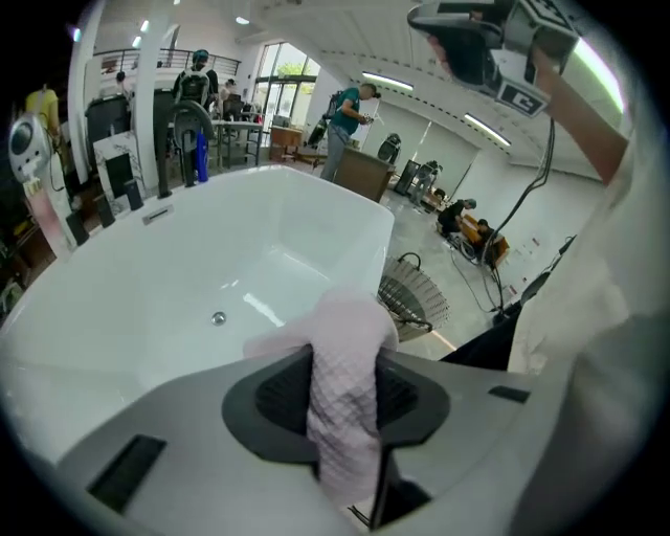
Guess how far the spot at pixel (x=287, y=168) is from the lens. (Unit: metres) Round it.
0.85 m.

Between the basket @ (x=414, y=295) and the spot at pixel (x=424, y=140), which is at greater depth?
The spot at pixel (x=424, y=140) is the more distant one.

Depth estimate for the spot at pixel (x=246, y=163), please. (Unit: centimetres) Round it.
It's about 260 cm away.

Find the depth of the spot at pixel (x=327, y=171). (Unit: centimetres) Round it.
Estimated at 192 cm.

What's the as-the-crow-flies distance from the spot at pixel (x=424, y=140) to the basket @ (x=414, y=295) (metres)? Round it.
Roughly 5.69 m.

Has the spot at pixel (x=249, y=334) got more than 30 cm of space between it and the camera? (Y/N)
Y

